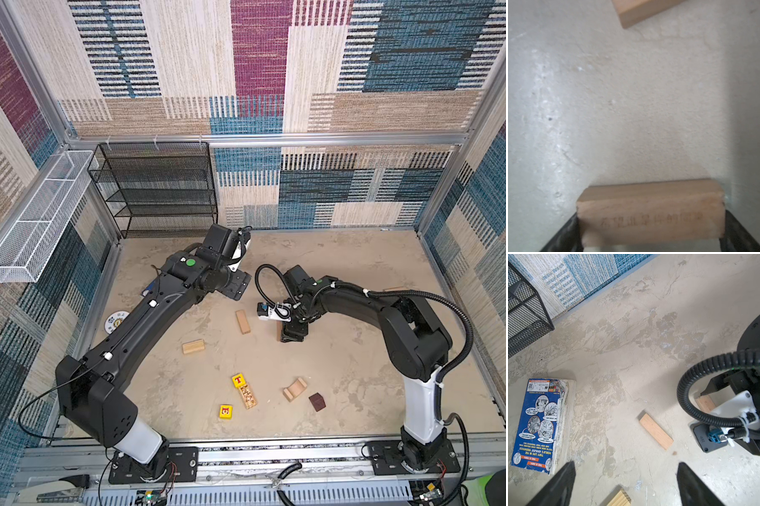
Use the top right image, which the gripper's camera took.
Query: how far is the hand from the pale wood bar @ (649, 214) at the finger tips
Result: 0.5in, roughly.
